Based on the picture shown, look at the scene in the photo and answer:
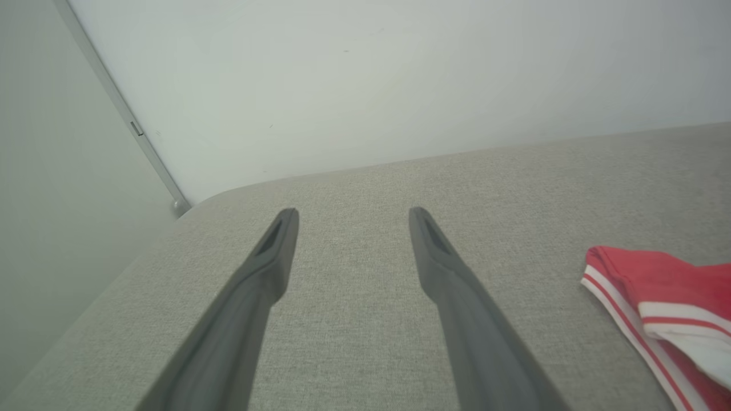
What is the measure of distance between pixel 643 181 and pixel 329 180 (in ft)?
1.22

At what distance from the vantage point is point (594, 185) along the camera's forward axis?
0.917ft

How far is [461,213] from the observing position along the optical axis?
0.28 m

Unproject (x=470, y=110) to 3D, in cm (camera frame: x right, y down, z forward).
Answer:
(21.5, -17.6, 56.9)

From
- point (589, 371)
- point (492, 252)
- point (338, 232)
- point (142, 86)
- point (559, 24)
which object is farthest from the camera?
point (142, 86)

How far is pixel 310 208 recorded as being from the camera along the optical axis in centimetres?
35.9

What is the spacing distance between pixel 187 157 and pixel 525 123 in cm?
82.1

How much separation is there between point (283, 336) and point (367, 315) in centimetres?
6.5

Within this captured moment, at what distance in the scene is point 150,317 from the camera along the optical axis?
257 millimetres

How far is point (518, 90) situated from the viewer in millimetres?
535

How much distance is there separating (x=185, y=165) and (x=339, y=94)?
1.581 ft

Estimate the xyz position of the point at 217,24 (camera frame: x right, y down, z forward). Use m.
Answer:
(-0.295, -0.344, 0.542)

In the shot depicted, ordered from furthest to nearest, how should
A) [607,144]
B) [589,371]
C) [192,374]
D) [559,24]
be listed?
[559,24]
[607,144]
[589,371]
[192,374]

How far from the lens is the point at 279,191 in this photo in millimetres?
432

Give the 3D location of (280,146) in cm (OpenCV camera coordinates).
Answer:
(-20.6, -12.0, 67.7)

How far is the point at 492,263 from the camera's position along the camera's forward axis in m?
0.22

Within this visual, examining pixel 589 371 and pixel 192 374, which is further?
pixel 589 371

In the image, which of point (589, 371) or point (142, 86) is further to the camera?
point (142, 86)

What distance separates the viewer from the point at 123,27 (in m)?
0.56

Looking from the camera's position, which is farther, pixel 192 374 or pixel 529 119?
pixel 529 119

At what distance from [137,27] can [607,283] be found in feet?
2.81

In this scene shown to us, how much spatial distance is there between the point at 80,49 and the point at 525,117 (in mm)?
956

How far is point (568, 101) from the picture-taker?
533 mm
